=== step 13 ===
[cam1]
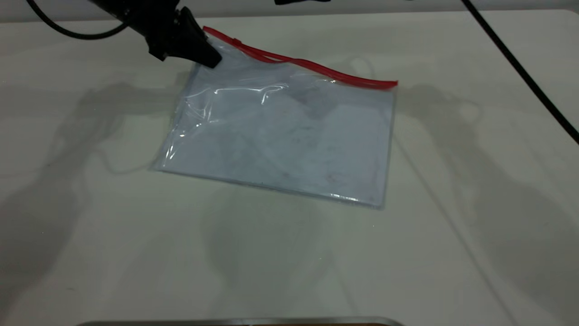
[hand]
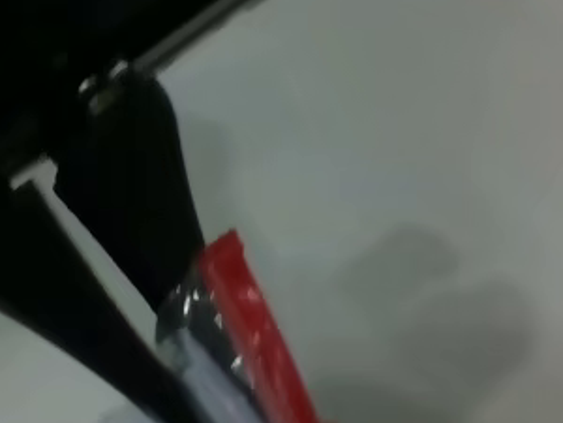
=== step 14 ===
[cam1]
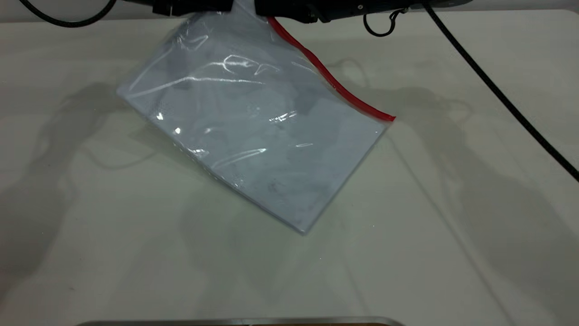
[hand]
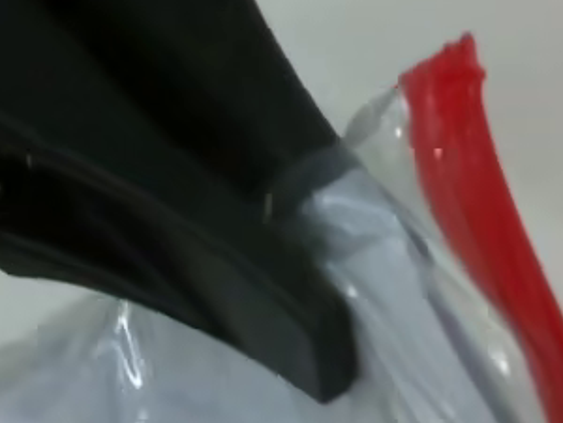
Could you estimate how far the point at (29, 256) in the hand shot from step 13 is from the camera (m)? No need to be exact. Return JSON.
{"value_m": 0.19}
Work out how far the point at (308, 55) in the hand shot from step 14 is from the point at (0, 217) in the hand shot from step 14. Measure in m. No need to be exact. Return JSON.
{"value_m": 0.33}
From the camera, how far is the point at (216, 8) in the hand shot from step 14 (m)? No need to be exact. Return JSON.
{"value_m": 0.15}
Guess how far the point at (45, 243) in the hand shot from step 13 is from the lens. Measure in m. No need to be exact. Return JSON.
{"value_m": 0.19}
